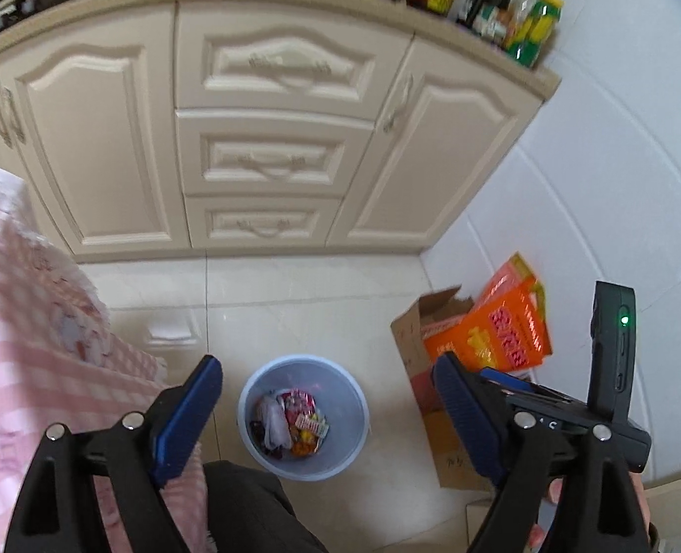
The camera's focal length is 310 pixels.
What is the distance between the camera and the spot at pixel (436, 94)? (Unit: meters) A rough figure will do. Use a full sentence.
Measured from the camera, the spot at pixel (436, 94) is 0.53 metres away.

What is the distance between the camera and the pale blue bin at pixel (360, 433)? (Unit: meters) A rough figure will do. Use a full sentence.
Measured from the camera, the pale blue bin at pixel (360, 433) is 0.54 metres away.

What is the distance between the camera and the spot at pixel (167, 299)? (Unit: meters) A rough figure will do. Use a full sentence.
Measured from the camera, the spot at pixel (167, 299) is 0.80 metres away.

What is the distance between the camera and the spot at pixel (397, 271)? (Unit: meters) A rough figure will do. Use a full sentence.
Measured from the camera, the spot at pixel (397, 271) is 1.11 metres away.

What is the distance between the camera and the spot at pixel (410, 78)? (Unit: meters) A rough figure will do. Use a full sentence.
Measured from the camera, the spot at pixel (410, 78) is 0.49 metres away.

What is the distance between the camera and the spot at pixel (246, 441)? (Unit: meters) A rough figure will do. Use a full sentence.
Measured from the camera, the spot at pixel (246, 441) is 0.46 metres away.

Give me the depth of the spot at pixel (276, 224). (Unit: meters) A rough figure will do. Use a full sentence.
The distance between the lens and the spot at pixel (276, 224) is 0.81 metres.

